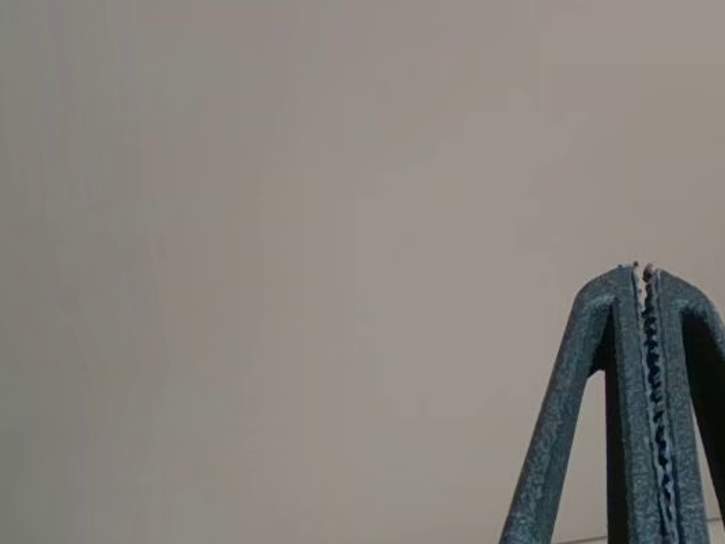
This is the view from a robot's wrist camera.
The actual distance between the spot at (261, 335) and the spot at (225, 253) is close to 7.8 centimeters.
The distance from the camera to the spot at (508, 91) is 58.5 centimeters.
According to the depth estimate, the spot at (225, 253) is 65.3 centimeters from the camera.
